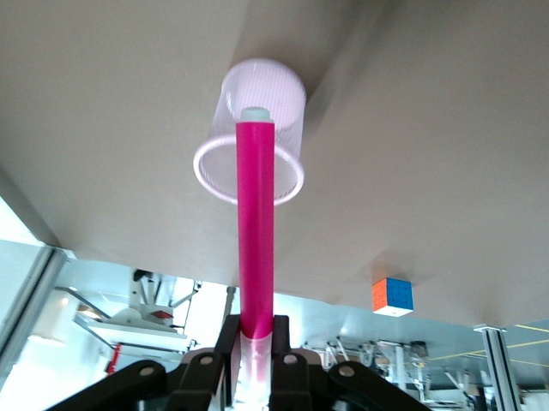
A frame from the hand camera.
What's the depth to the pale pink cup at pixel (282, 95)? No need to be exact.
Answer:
26 cm.
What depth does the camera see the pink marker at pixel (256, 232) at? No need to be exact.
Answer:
13 cm.
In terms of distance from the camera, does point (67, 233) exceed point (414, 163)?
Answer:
Yes.
